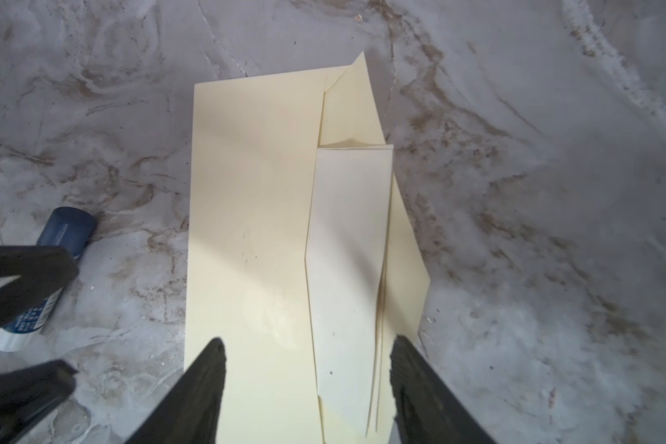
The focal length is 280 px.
For alignment with the blue-and-white glue stick, the direction of travel is left.
The depth at the blue-and-white glue stick is 7.5 inches.
